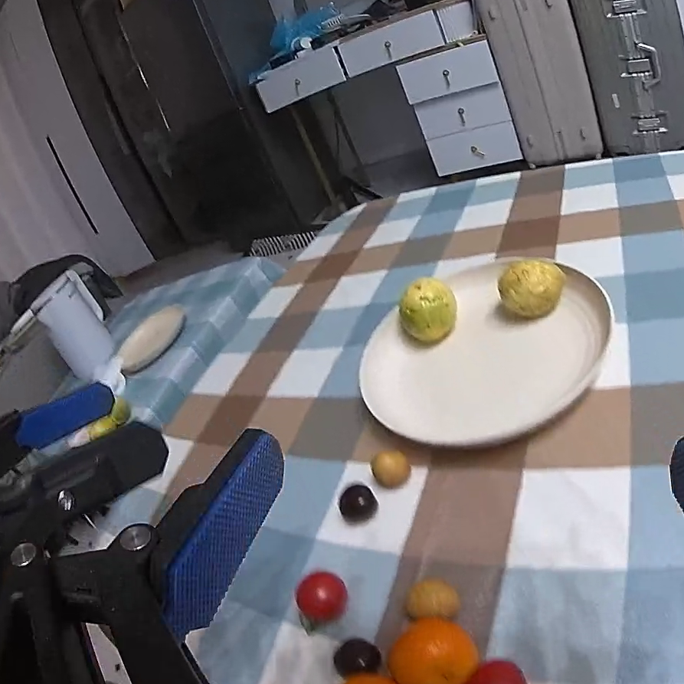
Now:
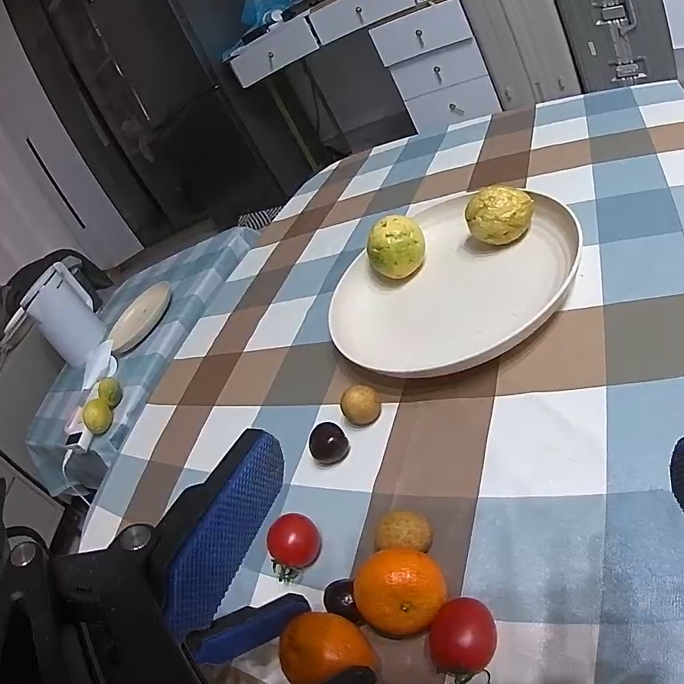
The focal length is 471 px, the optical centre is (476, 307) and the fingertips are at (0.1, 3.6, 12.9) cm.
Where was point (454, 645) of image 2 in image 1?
out of view
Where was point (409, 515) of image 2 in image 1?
[439, 586]
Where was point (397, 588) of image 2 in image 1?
[438, 660]
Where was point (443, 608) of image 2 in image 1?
[477, 671]
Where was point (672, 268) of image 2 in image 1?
out of view
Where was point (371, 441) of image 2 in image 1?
[401, 505]
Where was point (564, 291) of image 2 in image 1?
[594, 370]
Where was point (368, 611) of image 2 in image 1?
[406, 679]
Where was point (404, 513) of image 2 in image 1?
[433, 583]
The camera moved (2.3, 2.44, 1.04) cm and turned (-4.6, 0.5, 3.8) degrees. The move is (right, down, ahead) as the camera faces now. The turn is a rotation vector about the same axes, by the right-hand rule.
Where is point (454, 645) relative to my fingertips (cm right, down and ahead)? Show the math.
In image 1: out of view, so can't triangulate
Depth ≈ 16.2 cm
Right of the camera ≈ -1.0 cm
Down from the camera ≈ 14.4 cm
Offset = (right, down, depth) − fingertips = (-1.0, 14.4, 16.2) − (0.1, 3.6, 12.9) = (-1.1, 10.8, 3.3) cm
Between the fingers? no
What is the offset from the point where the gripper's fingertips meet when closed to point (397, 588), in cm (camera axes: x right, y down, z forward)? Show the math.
In image 1: (438, 660)
Lens distortion: too large to triangulate
Depth ≈ 18.3 cm
Right of the camera ≈ -3.6 cm
Down from the camera ≈ 12.7 cm
Offset = (right, down, depth) − fingertips = (-3.6, 12.7, 18.3) − (0.1, 3.6, 12.9) = (-3.7, 9.1, 5.4) cm
Between the fingers? no
